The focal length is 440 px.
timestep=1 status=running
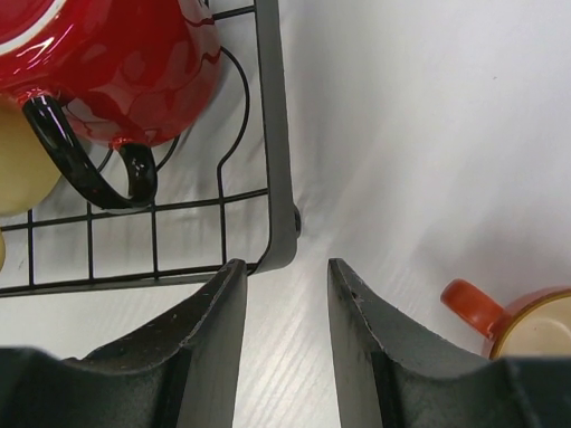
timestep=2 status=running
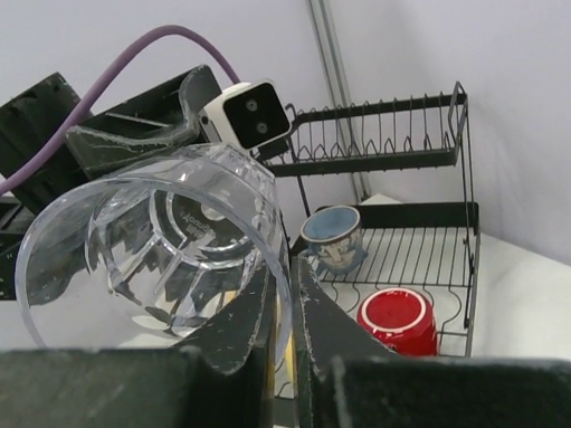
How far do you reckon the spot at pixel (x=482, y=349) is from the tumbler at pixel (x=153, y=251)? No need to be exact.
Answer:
49 centimetres
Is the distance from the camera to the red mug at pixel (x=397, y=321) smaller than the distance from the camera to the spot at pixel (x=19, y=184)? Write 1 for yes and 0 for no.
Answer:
0
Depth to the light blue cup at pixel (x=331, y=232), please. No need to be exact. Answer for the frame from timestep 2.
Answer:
65 centimetres
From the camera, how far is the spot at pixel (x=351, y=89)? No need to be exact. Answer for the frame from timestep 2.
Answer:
86 centimetres
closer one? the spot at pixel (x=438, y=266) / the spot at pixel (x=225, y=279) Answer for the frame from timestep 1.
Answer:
the spot at pixel (x=225, y=279)
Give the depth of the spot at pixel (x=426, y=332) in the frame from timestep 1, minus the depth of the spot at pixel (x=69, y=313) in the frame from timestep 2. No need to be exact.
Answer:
-6 centimetres
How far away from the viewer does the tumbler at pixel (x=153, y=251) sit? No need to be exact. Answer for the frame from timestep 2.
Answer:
18 centimetres
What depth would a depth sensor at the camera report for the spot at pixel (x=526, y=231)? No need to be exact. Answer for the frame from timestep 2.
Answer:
65 centimetres
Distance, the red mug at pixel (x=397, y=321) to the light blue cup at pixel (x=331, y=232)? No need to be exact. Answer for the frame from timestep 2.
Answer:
21 centimetres
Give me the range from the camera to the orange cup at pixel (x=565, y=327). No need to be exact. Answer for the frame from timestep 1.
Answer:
18 centimetres
